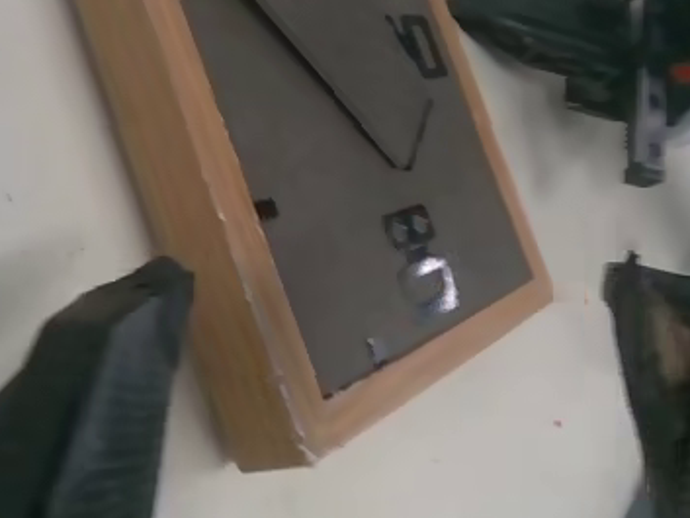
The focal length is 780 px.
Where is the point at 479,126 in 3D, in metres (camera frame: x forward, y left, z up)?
(0.227, -0.039, 0.039)

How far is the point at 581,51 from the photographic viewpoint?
28.3 cm

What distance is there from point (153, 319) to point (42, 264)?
0.062m

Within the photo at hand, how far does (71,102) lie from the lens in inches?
6.18

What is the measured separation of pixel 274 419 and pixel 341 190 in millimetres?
54

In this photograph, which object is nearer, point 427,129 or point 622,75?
point 427,129

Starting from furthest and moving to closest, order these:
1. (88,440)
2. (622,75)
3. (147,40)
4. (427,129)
(622,75)
(427,129)
(147,40)
(88,440)

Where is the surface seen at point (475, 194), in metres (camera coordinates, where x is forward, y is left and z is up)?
(0.215, -0.036, 0.018)

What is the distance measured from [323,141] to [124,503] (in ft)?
0.353

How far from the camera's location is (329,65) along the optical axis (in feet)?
0.577

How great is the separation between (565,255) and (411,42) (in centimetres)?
12.5

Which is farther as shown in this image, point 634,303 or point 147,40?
point 147,40

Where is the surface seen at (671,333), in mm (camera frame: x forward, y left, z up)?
(86, -36, -8)

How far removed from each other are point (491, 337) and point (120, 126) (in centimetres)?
10.6

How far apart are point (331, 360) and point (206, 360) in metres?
0.025

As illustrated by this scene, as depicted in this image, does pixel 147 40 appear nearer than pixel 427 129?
Yes

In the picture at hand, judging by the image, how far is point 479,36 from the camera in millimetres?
285

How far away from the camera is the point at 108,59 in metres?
0.151

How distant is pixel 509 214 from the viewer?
225 mm

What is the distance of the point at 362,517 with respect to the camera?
0.188 meters

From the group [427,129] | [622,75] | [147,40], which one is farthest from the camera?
[622,75]

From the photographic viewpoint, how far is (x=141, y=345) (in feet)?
0.283

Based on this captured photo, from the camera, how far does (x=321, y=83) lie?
0.176 meters
